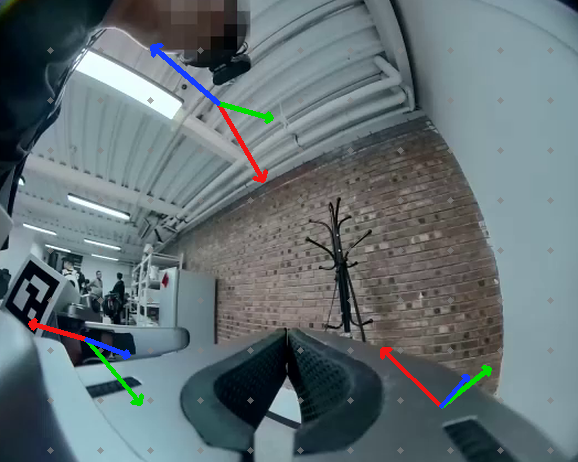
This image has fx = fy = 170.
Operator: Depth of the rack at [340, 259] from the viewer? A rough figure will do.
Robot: 91 cm or so.
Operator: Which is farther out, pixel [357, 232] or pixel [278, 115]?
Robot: Pixel [278, 115], I'd say.
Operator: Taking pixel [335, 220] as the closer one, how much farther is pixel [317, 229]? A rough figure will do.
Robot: About 41 cm.
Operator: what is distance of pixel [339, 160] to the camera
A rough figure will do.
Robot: About 148 cm.
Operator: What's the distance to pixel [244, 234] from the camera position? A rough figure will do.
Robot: Depth: 196 cm.
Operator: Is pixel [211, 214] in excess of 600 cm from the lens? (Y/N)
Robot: N.
